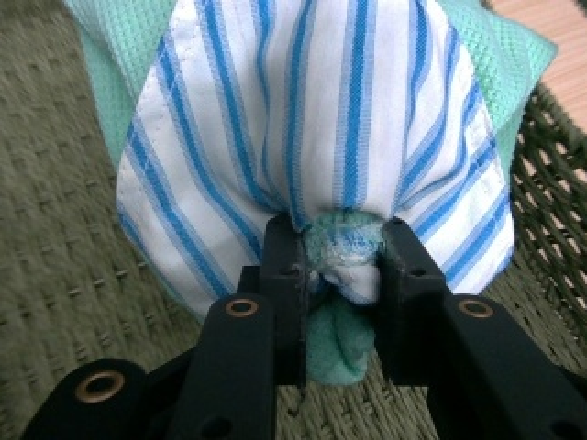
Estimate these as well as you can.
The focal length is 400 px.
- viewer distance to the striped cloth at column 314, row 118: 8cm
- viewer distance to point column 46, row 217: 19cm
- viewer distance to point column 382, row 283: 9cm
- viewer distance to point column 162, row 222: 10cm
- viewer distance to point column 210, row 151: 10cm
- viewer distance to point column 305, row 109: 8cm
